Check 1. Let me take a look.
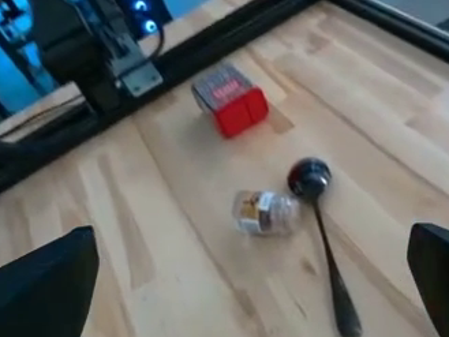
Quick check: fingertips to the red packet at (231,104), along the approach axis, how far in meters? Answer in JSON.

{"result_m": 0.43}

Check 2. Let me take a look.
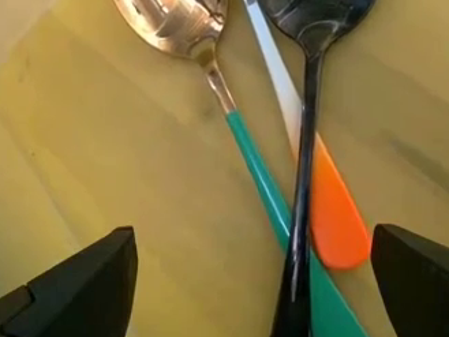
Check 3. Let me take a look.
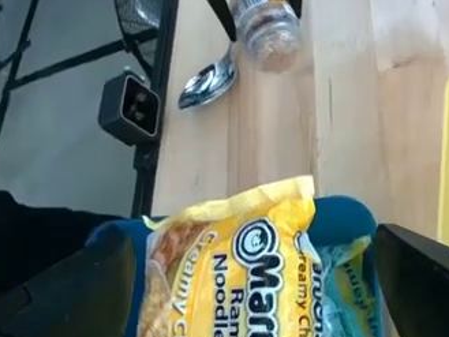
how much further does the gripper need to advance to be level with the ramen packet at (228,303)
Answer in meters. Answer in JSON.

{"result_m": 0.07}

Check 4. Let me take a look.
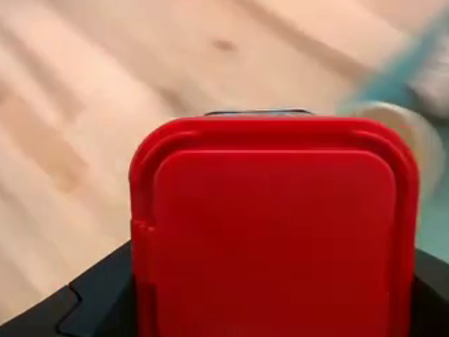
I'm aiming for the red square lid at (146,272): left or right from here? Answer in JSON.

{"result": "left"}

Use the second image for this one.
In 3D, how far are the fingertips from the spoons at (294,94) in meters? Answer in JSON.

{"result_m": 0.06}

